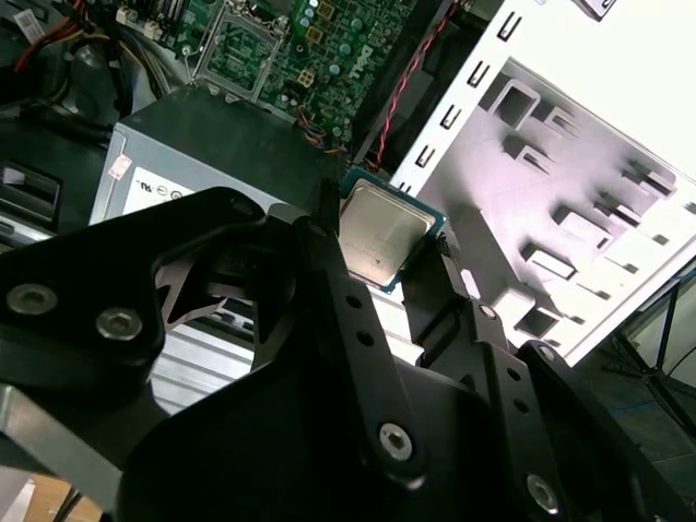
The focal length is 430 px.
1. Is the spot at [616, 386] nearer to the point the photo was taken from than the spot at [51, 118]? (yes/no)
No.
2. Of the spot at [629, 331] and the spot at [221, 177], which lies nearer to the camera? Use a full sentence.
Checking the spot at [629, 331] against the spot at [221, 177], the one with less depth is the spot at [221, 177].
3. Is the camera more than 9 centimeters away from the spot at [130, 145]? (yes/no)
Yes.
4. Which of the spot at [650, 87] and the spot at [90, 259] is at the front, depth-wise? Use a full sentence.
Looking at the spot at [650, 87] and the spot at [90, 259], the camera sits closer to the spot at [90, 259].
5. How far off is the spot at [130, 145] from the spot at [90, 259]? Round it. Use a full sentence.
Between the spot at [90, 259] and the spot at [130, 145], the distance is 18 centimeters.
